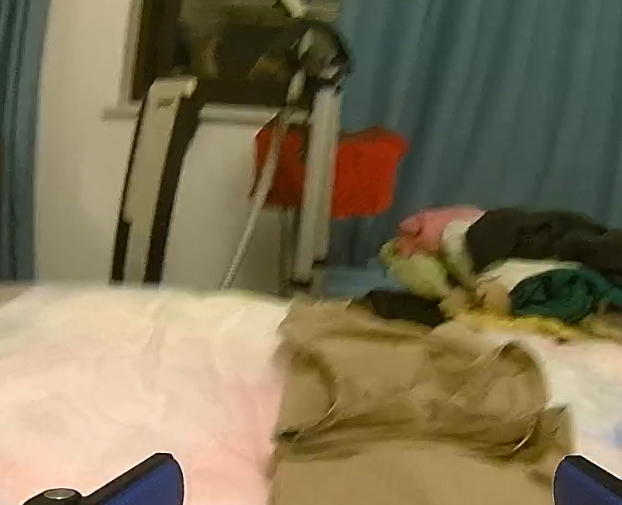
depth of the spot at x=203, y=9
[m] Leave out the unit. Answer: 1.77
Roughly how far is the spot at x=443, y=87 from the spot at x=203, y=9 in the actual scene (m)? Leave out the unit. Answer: 0.83
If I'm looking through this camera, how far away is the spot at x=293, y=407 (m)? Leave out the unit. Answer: 0.44
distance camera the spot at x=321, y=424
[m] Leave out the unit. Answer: 0.40
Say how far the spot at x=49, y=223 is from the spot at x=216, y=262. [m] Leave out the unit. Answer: 0.60
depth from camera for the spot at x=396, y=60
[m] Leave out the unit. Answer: 1.54
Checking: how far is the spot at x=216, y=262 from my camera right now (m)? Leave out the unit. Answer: 1.76
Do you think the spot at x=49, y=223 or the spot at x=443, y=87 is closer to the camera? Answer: spot at x=443, y=87
